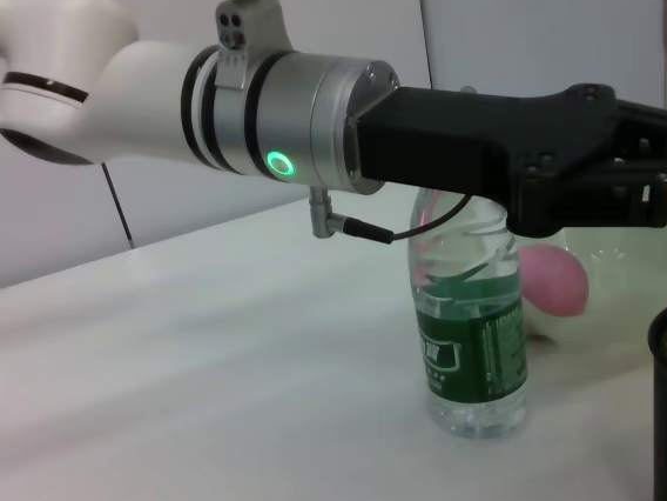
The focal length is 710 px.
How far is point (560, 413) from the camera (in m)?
0.42
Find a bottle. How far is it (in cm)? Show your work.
Location: (463, 261)
Endpoints: (419, 324), (521, 314)
Size in the image = sqrt((521 - 419)^2 + (324 - 314)^2) = 102 px
Physical size: about 5.6 cm
Distance from the camera = focal length * physical size / size in the image = 710 * 5.6 / 102 = 39.0 cm
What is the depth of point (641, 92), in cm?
57.5
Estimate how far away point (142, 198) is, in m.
0.80
